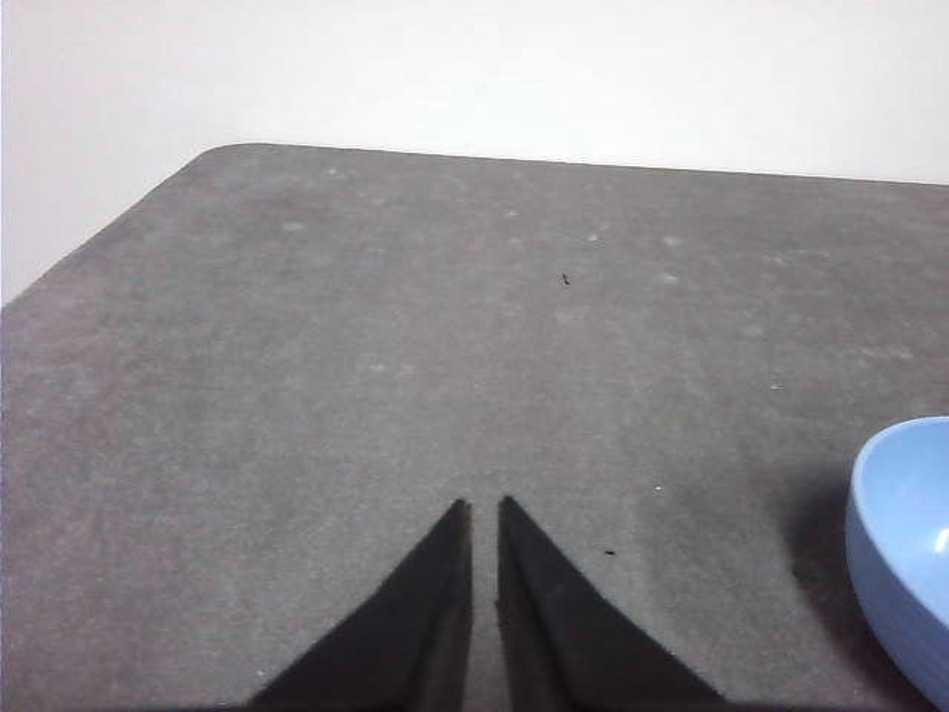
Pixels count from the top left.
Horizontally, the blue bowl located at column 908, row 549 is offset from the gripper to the right.
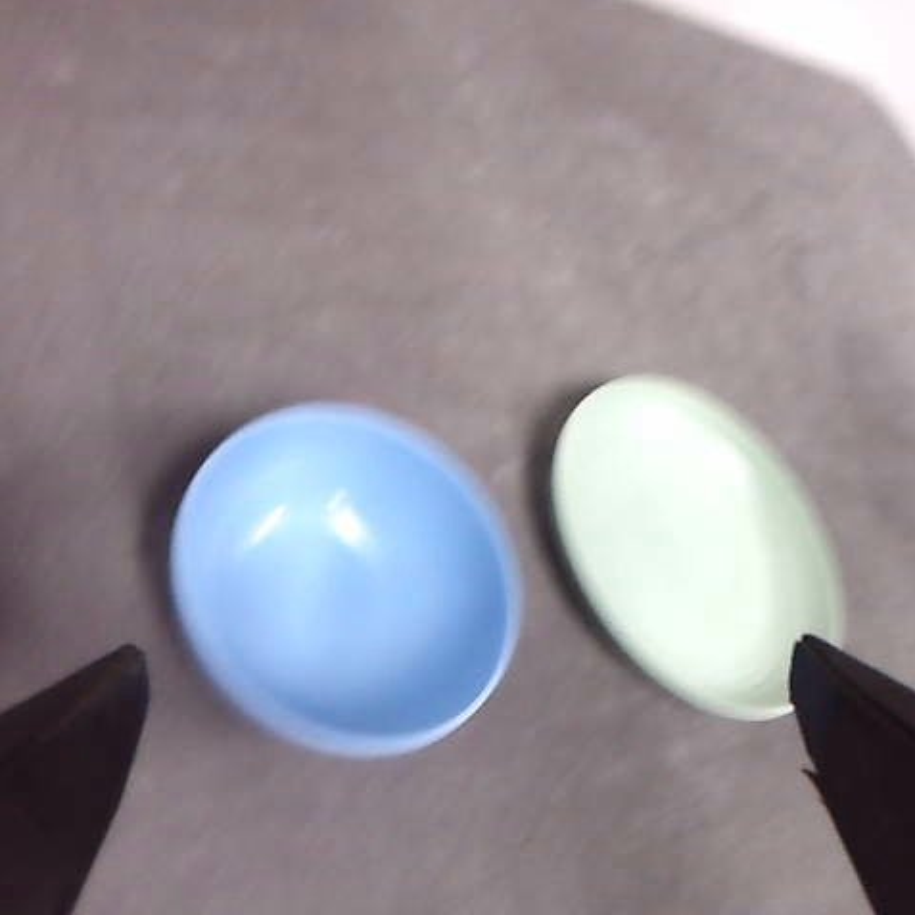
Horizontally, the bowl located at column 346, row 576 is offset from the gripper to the left.
